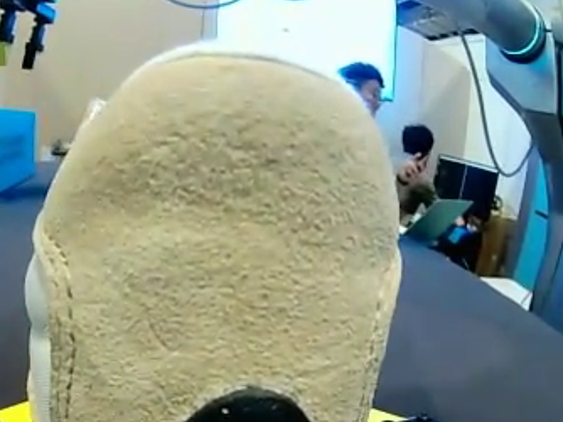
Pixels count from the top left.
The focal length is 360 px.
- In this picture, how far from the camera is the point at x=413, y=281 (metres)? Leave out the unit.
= 0.35
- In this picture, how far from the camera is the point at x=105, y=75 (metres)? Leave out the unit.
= 2.12
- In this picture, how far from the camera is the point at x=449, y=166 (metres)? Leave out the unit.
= 2.48
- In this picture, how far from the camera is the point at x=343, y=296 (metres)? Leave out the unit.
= 0.06
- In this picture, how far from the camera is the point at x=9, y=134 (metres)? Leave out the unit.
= 0.45
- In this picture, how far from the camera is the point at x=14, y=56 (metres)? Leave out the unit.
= 1.93
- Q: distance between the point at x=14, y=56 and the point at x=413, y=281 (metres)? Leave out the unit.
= 2.88
